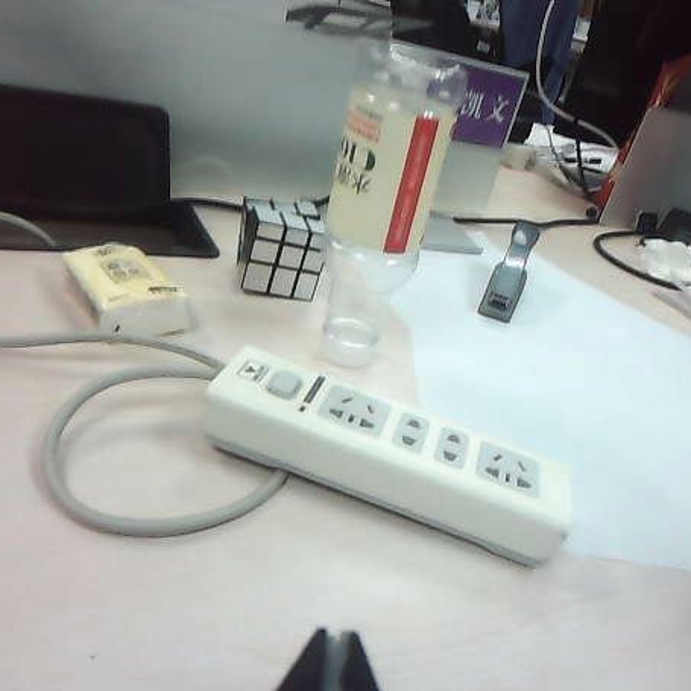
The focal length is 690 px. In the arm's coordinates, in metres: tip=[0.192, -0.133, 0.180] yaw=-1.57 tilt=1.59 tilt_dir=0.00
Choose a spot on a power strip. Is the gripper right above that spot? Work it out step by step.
Power strip: at (388, 450)
Where the gripper would land: below the image
Error right in the image ~ 0.025 m
Error up in the image ~ 0.219 m
Image right, in the arm's axes = (cos(yaw), sin(yaw)) = (cos(-1.57), sin(-1.57)) = (0.001, -1.000)
Image up, in the arm's axes = (-sin(yaw), cos(yaw)) = (1.000, 0.001)
Move = error right * image right + error up * image up = 0.025 * (0.001, -1.000) + 0.219 * (1.000, 0.001) = (0.219, -0.025) m
New position = tip + move = (0.192, -0.133) + (0.219, -0.025) = (0.411, -0.158) m
Length of the move = sqrt(0.219**2 + (-0.025)**2) = 0.220 m
Lined up (within 0.02 m)? 0.220 >= 0.02, so no
